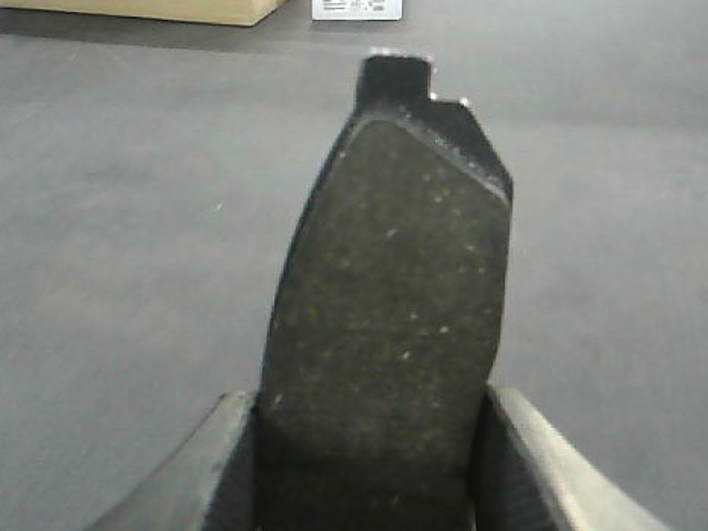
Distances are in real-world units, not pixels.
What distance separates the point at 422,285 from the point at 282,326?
24 millimetres

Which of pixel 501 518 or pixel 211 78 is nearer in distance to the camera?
pixel 501 518

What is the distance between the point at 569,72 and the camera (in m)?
0.955

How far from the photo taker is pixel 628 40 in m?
1.048

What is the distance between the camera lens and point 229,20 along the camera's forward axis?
113.5cm

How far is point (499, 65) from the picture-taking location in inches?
38.63

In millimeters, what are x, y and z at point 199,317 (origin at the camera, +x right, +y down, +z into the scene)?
(-112, 38, 549)

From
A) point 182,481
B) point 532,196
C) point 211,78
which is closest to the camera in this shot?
point 182,481

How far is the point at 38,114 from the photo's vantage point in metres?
0.872

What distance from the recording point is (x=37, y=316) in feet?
1.826

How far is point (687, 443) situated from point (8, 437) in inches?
15.85

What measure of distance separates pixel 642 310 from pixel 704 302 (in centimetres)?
4.9

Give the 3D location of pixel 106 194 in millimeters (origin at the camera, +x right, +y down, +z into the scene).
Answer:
(-230, -66, 707)

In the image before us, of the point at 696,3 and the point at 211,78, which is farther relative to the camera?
the point at 696,3

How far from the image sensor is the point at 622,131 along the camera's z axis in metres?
0.806

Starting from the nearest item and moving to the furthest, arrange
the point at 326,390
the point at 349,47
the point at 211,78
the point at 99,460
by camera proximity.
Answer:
the point at 326,390, the point at 99,460, the point at 211,78, the point at 349,47

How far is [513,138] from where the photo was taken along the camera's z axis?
79.6 cm

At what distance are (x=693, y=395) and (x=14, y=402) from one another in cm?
42.8

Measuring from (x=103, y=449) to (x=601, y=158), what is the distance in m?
0.543

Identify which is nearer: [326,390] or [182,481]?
[182,481]

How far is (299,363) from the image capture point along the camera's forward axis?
0.123 metres

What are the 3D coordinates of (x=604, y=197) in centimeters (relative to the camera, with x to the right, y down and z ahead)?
(22.8, -6.2, 68.3)

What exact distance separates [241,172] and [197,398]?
313 mm
